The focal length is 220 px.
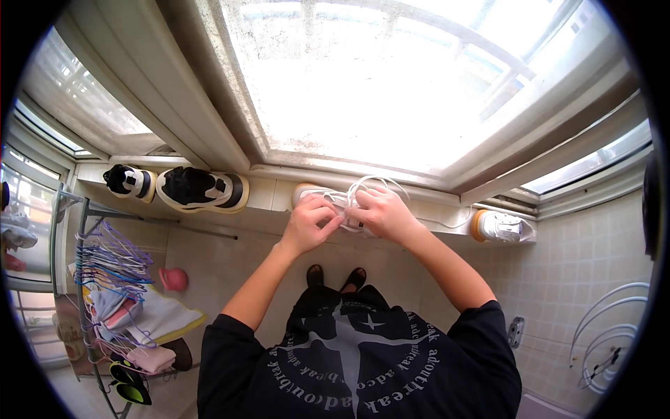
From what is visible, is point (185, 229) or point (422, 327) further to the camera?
point (185, 229)

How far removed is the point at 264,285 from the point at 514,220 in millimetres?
725

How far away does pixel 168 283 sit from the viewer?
4.057 ft

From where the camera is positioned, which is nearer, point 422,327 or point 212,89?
point 212,89

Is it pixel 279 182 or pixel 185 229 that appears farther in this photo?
pixel 185 229

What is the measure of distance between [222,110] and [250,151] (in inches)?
5.66

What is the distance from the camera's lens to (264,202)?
0.538m

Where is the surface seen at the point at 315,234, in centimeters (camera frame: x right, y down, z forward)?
(-2.5, 5.7, 41.3)

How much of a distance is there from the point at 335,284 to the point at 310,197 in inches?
50.03

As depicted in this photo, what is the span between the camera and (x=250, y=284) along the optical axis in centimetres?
39.2

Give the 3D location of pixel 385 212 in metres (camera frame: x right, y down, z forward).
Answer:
(0.102, 0.013, 0.382)

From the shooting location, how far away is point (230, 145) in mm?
376

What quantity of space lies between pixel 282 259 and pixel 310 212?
10.7 cm

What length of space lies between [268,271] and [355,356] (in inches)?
9.00

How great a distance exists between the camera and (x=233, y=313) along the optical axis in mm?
363

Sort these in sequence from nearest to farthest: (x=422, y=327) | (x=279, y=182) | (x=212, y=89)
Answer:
(x=212, y=89) < (x=422, y=327) < (x=279, y=182)

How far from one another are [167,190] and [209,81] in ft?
1.290

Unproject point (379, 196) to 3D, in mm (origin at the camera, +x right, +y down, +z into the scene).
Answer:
(96, -15, 400)

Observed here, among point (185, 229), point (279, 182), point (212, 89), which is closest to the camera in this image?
point (212, 89)

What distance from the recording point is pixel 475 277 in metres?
0.333

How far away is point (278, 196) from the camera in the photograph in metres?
0.547

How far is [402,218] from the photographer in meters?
0.383

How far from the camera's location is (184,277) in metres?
1.351
